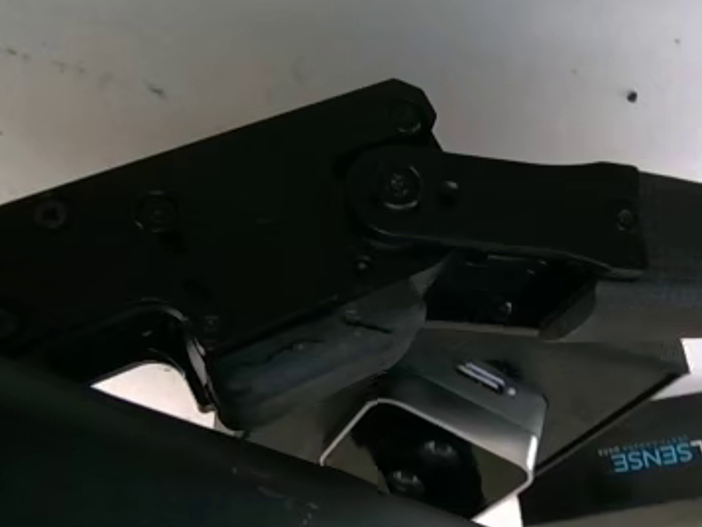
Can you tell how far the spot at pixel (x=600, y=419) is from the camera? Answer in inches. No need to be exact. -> 7 in
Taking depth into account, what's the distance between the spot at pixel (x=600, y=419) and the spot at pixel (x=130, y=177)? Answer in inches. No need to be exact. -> 5 in
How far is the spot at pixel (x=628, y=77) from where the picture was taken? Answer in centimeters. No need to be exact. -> 15 cm
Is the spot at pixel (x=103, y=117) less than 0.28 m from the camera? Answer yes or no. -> yes
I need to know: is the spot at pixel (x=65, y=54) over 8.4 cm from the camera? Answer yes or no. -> yes
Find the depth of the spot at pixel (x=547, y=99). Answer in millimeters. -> 153 mm
